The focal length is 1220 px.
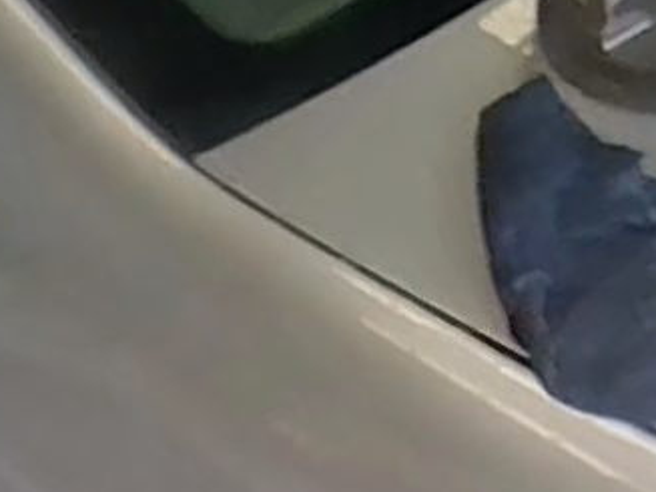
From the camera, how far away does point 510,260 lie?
0.72 metres

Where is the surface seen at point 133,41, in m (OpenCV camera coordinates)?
(-0.146, -0.155, 0.945)

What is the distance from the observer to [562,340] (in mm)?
701

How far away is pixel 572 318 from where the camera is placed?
0.70 metres

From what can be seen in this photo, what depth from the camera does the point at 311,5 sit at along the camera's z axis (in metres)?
0.85

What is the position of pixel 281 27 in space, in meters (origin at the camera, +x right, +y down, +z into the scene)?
(-0.030, -0.147, 0.828)

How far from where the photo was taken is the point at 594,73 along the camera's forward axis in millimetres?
740

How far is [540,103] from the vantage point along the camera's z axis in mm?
754

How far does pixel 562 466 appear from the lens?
759 millimetres

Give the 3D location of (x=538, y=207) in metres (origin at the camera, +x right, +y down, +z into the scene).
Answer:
(0.126, -0.023, 0.725)

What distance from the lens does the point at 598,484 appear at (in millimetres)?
758

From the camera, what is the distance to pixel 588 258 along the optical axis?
2.350 ft
